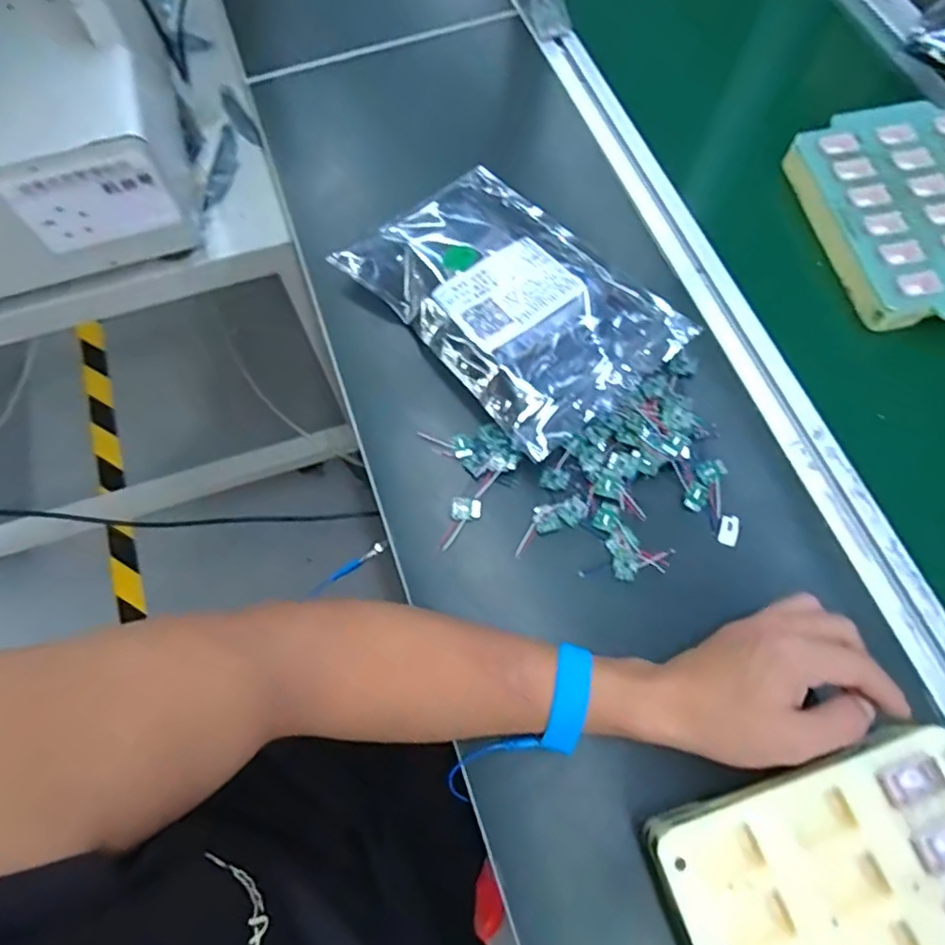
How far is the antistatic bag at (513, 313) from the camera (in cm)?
49.6
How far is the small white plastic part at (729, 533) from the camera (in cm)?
44.1
